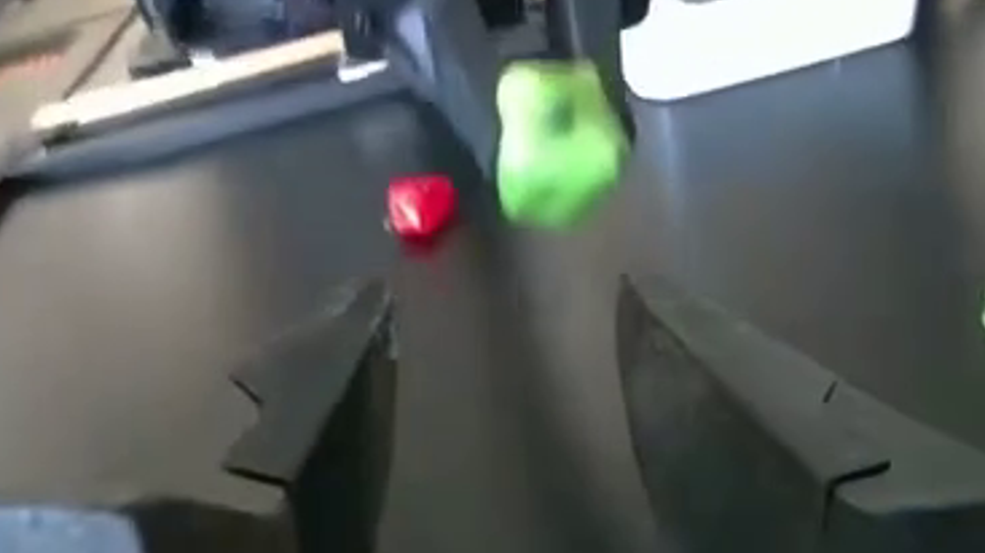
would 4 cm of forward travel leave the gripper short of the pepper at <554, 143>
yes
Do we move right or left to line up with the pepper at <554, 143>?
right
